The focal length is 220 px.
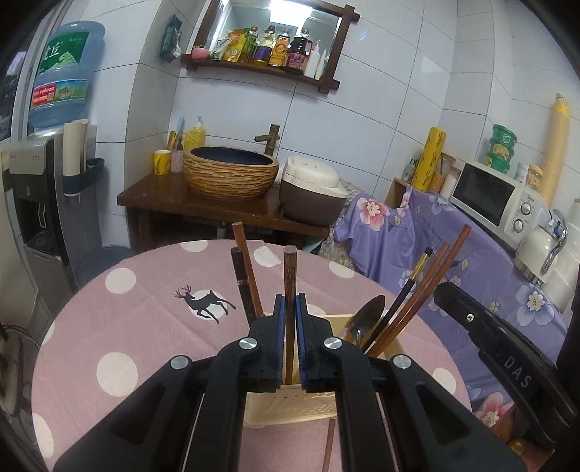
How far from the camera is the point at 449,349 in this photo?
1.821 feet

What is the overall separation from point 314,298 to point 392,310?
9.76 inches

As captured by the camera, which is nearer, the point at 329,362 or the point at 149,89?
the point at 329,362

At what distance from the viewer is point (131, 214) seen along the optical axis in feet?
2.38

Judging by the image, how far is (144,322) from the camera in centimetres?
28.2

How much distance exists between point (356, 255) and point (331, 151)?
1.977 ft

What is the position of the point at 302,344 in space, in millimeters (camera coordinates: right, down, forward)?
(4, 39, 80)

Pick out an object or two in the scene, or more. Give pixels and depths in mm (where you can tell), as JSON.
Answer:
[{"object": "metal spoon", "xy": [366, 319], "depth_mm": 200}, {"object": "brown wooden chopstick", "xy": [289, 276]}, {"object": "cream perforated plastic utensil holder", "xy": [290, 406], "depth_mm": 168}]

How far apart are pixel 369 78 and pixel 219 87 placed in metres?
0.76

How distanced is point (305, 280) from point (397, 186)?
98.7 cm

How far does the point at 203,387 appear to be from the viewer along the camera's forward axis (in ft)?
0.20

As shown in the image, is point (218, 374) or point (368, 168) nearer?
point (218, 374)

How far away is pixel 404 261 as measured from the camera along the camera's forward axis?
88.3 cm

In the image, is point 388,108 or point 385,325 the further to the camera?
point 388,108

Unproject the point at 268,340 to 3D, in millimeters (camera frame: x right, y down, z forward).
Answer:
(-9, 39, 83)

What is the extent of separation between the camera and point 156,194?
0.68 m

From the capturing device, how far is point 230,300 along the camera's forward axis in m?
0.38

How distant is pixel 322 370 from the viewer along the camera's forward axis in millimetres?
67
